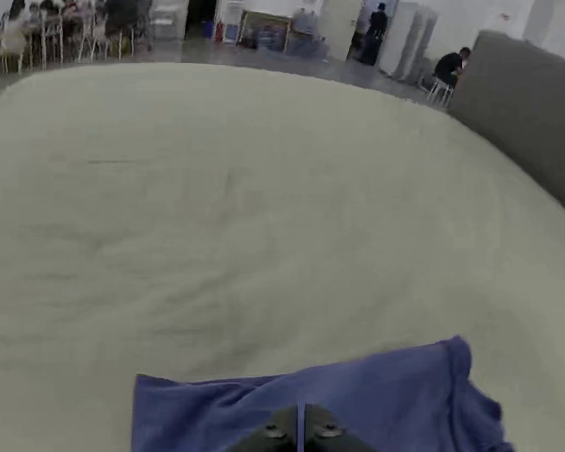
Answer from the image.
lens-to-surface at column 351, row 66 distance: 610 cm.
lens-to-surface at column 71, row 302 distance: 24 cm.
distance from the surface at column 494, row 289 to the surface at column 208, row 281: 38 cm.
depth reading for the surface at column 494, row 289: 36 cm.
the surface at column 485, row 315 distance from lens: 32 cm.
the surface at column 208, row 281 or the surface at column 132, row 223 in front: The surface at column 208, row 281.
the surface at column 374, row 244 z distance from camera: 39 cm.
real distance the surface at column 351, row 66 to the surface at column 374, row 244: 684 cm.
